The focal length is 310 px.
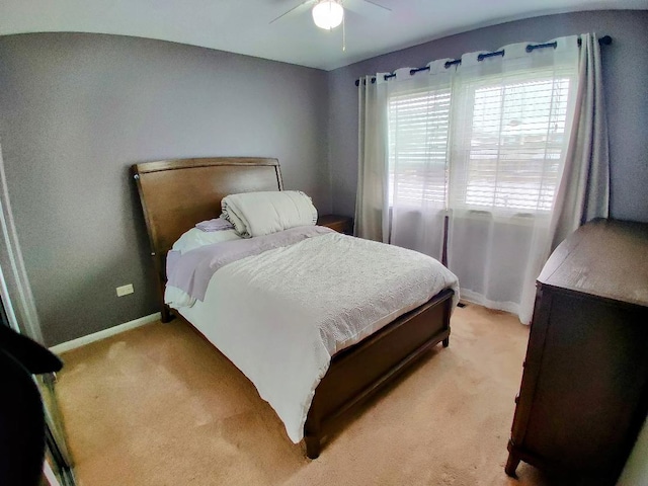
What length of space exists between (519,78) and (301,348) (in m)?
2.54

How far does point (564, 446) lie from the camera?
1.22m

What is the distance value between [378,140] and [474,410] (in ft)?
8.43

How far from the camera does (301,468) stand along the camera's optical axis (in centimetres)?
147

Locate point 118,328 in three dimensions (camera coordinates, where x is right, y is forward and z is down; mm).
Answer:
(-1738, 2670, 725)

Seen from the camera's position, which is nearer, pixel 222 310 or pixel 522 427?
pixel 522 427

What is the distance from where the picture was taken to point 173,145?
9.00ft

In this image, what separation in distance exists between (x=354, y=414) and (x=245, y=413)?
24.4 inches

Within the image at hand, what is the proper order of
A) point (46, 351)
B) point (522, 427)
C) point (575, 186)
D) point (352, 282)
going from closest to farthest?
point (46, 351), point (522, 427), point (352, 282), point (575, 186)

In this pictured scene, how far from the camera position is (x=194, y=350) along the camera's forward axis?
2.39 m

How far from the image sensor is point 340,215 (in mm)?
3936

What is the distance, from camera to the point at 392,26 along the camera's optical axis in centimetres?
249

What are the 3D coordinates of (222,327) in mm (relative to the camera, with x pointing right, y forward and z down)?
(-614, 1899, 510)

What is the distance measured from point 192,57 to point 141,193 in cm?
127

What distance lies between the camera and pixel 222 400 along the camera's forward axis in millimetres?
1891

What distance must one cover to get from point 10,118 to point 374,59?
307 centimetres

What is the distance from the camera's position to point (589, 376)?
3.67 feet

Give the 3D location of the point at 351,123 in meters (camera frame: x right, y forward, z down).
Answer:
(0.32, 3.64, -1.39)

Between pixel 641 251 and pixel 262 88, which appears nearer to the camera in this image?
pixel 641 251

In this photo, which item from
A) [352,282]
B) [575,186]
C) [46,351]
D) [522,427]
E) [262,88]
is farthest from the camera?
[262,88]

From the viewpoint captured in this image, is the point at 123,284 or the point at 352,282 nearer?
the point at 352,282

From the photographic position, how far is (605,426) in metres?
1.12

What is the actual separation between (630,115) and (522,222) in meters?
0.92
